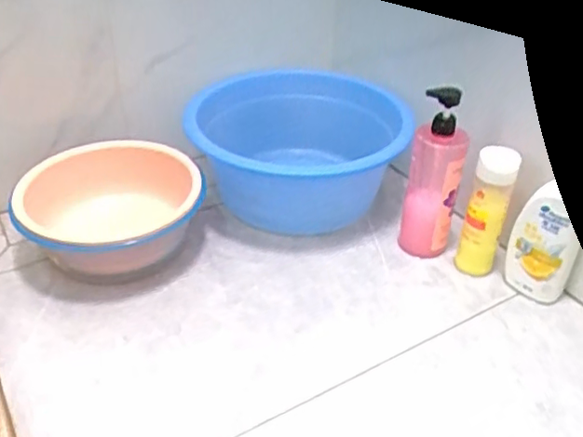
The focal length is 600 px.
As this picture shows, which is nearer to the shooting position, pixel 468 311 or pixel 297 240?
pixel 468 311

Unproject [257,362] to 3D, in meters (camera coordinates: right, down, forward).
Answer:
(-0.046, 0.195, 0.817)

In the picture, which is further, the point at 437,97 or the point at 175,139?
the point at 175,139

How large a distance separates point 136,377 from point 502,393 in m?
0.479

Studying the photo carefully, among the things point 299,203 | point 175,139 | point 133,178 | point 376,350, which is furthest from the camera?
point 175,139

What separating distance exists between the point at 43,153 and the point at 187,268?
1.025ft

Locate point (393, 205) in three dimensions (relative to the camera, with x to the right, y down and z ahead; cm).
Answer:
(19.0, -2.3, 112.3)

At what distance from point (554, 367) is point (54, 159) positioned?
31.95 inches

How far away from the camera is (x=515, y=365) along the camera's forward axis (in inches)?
31.78

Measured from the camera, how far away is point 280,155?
3.811ft

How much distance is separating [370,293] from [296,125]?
17.28 inches

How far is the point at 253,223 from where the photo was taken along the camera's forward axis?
3.322 ft

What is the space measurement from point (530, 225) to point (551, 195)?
5.7 centimetres

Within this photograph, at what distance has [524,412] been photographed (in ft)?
2.475

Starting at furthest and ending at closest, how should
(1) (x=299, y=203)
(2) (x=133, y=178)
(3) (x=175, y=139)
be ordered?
(3) (x=175, y=139) > (2) (x=133, y=178) > (1) (x=299, y=203)

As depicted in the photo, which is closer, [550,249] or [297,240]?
[550,249]

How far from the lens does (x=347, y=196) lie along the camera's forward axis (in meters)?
0.955

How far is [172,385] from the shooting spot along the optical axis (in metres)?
0.804

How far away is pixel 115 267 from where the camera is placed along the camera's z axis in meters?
0.936

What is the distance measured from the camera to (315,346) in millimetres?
833

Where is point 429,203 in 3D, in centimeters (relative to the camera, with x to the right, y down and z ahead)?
(21.7, -2.4, 94.5)

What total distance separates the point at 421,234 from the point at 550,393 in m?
0.306

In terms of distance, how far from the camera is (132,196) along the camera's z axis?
1064 millimetres
